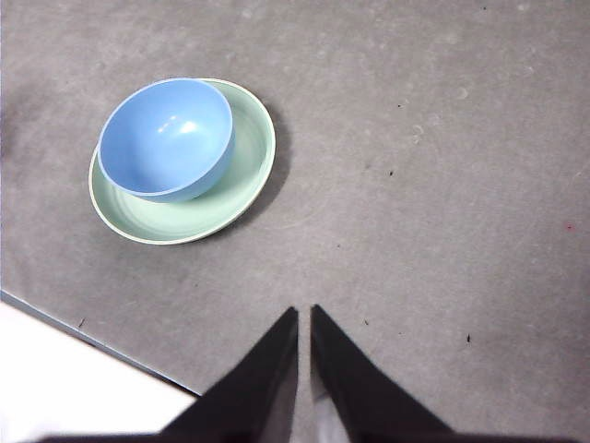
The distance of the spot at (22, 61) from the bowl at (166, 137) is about 11.6 inches.
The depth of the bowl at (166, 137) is 17.7 inches.
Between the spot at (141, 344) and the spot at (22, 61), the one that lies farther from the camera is the spot at (22, 61).
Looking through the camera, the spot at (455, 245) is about 14.6 inches away.
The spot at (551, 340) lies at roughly 12.9 inches from the camera.
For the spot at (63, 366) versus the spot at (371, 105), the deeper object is the spot at (371, 105).
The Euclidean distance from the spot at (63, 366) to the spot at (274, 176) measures 10.4 inches.
